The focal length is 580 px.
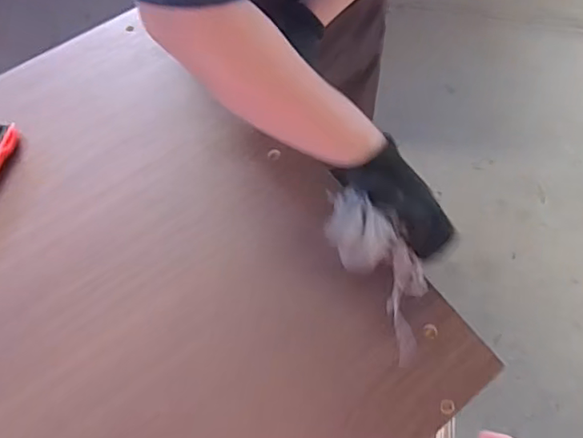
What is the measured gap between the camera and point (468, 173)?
4.456 ft

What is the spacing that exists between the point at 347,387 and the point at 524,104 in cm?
123.9

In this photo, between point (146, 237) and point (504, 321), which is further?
point (504, 321)

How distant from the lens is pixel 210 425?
1.683 feet

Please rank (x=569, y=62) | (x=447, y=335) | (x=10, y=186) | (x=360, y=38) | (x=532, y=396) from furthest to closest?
(x=569, y=62) > (x=532, y=396) > (x=360, y=38) > (x=10, y=186) > (x=447, y=335)

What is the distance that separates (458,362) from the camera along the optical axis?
19.51 inches

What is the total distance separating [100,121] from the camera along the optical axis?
646mm

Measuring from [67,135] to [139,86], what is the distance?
0.299ft

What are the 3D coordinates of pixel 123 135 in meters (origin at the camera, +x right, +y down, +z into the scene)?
(-0.174, -0.091, 0.637)

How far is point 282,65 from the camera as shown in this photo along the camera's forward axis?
47.0 cm

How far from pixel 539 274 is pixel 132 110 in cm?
102.2

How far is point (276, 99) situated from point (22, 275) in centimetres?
29.2

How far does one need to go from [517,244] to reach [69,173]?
3.358 feet

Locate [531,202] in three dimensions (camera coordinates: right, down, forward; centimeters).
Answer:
(60.0, -4.3, 138.2)

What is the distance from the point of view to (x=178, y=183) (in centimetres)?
60.2

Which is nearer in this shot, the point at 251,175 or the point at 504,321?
the point at 251,175

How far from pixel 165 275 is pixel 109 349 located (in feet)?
0.252

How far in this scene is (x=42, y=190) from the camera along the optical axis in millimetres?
614

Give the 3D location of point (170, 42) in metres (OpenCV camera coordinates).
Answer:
(-0.092, -0.139, 0.458)

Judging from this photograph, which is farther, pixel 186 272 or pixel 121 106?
pixel 121 106

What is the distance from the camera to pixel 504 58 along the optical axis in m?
1.575

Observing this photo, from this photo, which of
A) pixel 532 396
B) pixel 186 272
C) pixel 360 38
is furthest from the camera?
pixel 532 396

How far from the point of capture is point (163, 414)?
518 millimetres
